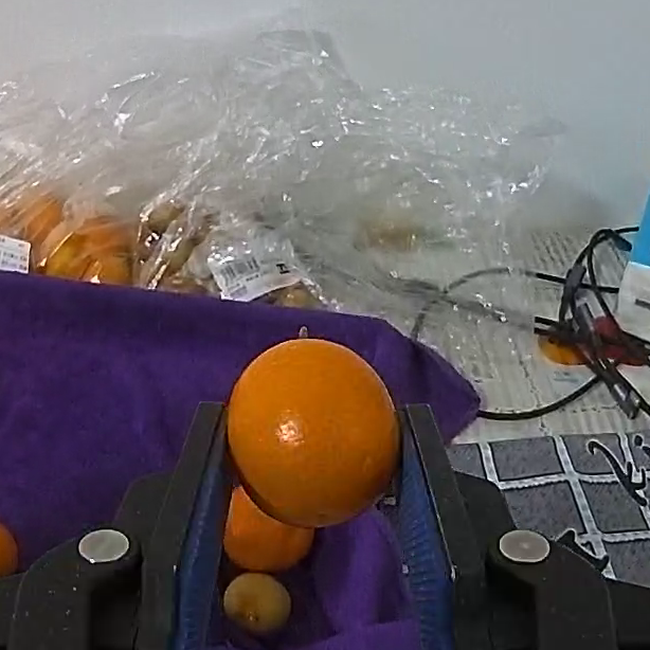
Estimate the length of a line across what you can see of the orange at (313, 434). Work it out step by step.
True size ≈ 3.2 cm
Opposite edges: (275, 345), (349, 518)
Size in the image = √((349 − 275)² + (518 − 345)²) = 188 px
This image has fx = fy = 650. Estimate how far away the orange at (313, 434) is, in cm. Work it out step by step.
Depth = focal length × true size / size in the image = 650 × 3.2 / 188 = 11.1 cm
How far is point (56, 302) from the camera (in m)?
0.38
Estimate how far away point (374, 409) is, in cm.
10.6
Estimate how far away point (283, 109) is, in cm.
43.0
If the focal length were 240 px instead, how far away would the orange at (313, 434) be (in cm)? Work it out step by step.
Depth = focal length × true size / size in the image = 240 × 3.2 / 188 = 4.1 cm
